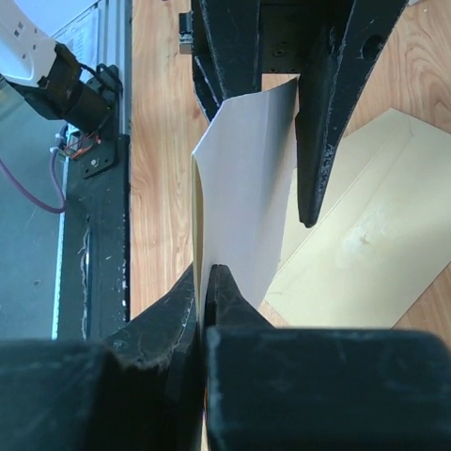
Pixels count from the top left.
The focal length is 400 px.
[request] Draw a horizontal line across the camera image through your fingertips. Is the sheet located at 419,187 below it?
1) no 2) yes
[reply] 1)
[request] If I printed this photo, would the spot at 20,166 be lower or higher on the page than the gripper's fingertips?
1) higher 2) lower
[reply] 1)
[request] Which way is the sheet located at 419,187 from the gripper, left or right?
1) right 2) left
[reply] 1)
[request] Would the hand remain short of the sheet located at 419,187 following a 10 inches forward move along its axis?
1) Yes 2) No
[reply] 2)
